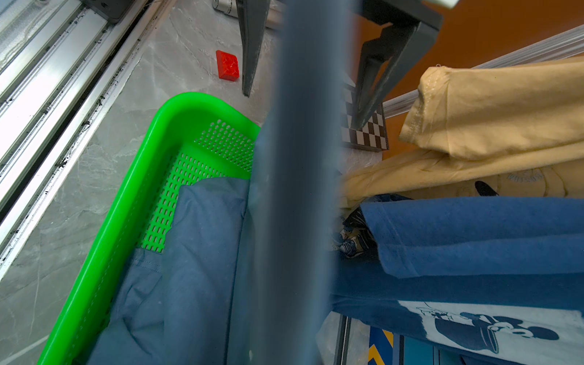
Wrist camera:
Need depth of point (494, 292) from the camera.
About 252 mm.
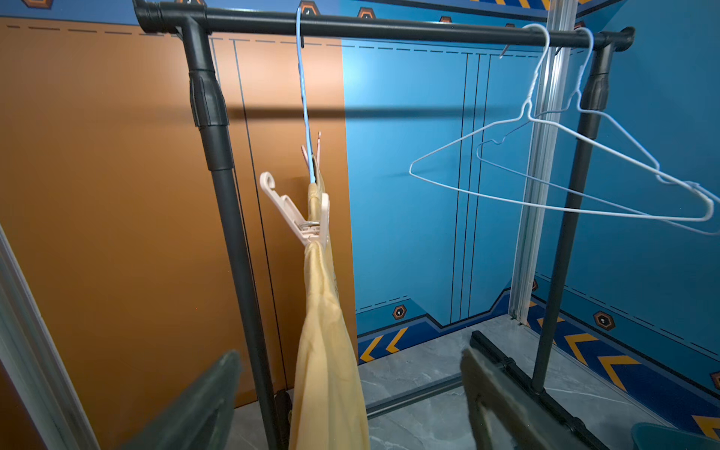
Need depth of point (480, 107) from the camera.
About 664 mm.
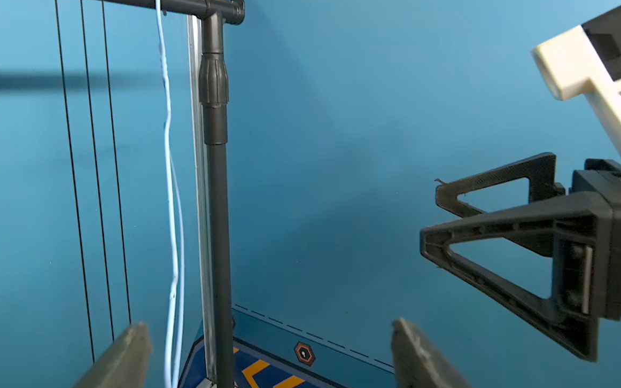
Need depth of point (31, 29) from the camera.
About 417 mm.
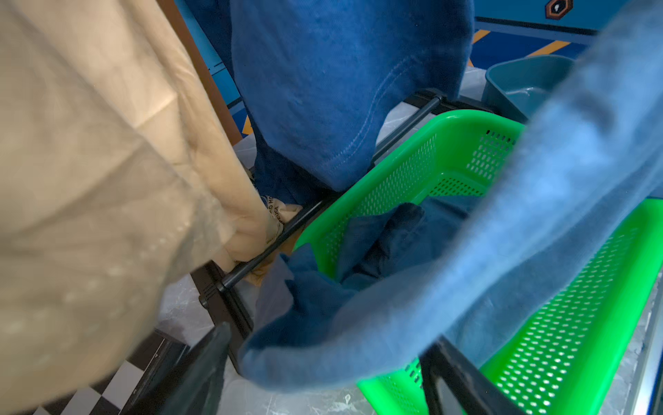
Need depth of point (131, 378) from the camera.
About 279 mm.
